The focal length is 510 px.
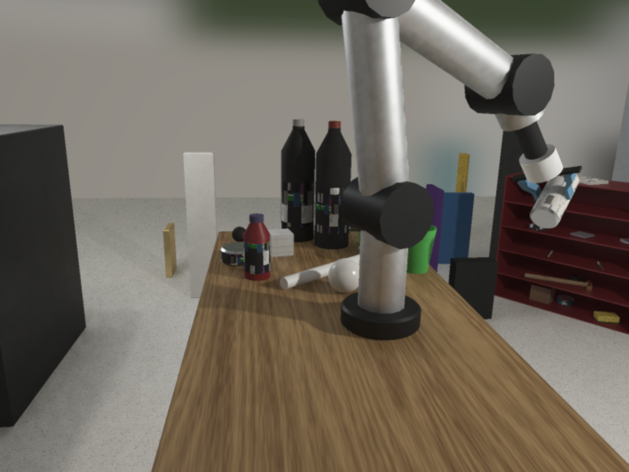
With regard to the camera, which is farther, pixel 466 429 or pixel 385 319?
pixel 385 319

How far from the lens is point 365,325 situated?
807 mm

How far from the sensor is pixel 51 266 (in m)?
2.116

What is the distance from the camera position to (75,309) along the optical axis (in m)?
2.390

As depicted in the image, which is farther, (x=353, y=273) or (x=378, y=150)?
(x=353, y=273)

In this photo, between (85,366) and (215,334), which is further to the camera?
(85,366)

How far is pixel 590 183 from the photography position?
8.486ft

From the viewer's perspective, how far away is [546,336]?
8.277ft

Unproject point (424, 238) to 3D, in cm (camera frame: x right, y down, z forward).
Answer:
(23.4, 0.6, 108.2)

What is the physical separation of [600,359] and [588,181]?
0.895 m

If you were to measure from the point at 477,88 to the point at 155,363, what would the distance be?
183.8 centimetres

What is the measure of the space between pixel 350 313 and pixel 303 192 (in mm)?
538

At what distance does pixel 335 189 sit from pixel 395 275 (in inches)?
18.44

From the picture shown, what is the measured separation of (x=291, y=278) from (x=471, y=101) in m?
0.474

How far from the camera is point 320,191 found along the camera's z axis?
4.107ft

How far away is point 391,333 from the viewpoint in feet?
2.632

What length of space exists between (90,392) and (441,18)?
1876 mm

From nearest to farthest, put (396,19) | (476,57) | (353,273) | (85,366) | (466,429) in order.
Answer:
(466,429), (396,19), (476,57), (353,273), (85,366)

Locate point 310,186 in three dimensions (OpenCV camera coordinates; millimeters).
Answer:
(-9, -126, 1311)

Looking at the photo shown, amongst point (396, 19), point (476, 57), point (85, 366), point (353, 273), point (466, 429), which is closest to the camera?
point (466, 429)

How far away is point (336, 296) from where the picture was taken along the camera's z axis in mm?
979

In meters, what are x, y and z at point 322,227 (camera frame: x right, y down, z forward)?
(0.021, -0.021, 1.270)

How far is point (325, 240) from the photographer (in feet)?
4.180
